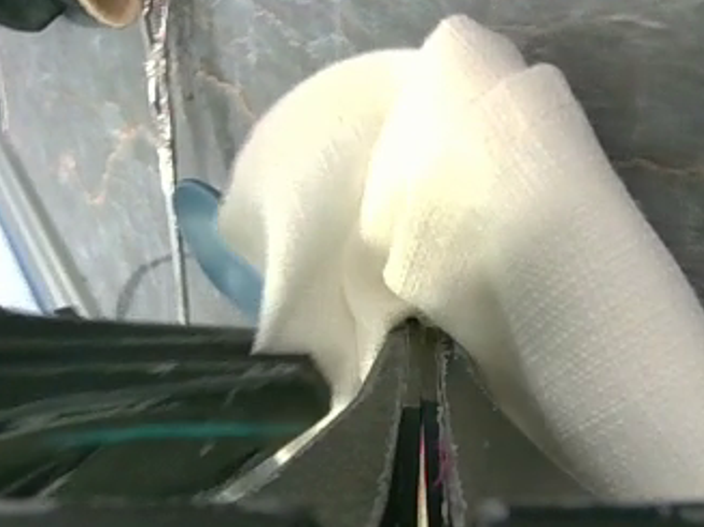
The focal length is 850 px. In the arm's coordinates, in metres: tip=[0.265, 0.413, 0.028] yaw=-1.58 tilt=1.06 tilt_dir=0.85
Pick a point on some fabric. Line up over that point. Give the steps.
Fabric: at (433, 181)
Going straight down, the gripper lands at: (426, 349)
Error right in the image ≈ 0.023 m
Error up in the image ≈ 0.035 m
Image right, in the arm's axes = (cos(yaw), sin(yaw)) = (cos(-1.58), sin(-1.58)) = (-0.009, -1.000)
Image up, in the arm's axes = (-sin(yaw), cos(yaw)) = (1.000, -0.009)
Move = error right * image right + error up * image up = 0.023 * (-0.009, -1.000) + 0.035 * (1.000, -0.009) = (0.035, -0.023) m
Target = tip + move = (0.265, 0.413) + (0.035, -0.023) = (0.300, 0.390) m
Distance to move = sqrt(0.035^2 + (-0.023)^2) = 0.042 m
Lined up before the move (within 0.02 m)? 0.042 >= 0.02, so no
